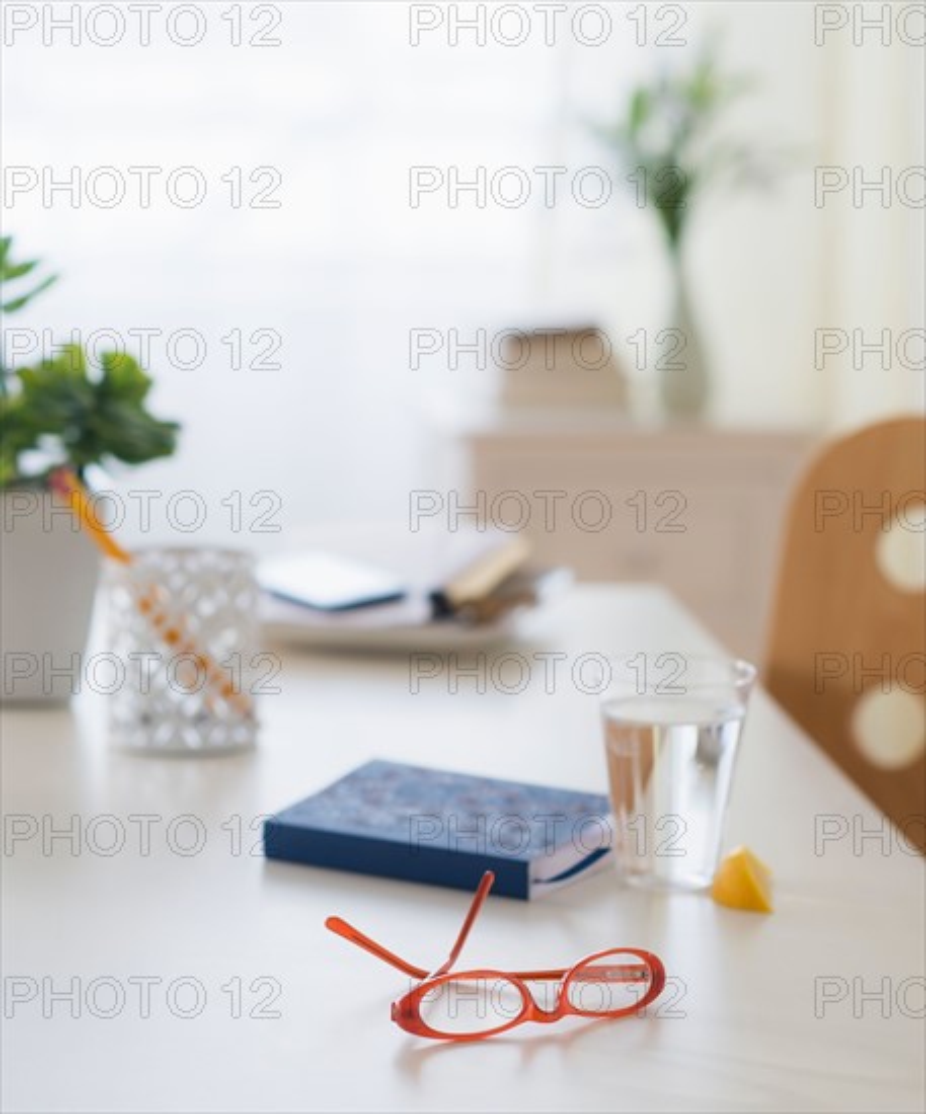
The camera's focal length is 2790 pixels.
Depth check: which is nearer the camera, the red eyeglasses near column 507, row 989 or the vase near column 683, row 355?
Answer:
the red eyeglasses
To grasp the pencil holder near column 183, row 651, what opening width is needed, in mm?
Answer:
85 mm
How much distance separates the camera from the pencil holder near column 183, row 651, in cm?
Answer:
162 cm
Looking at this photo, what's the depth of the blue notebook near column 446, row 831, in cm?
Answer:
136 cm
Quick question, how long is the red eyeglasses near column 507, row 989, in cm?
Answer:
15 cm
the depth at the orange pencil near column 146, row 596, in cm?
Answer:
162 cm
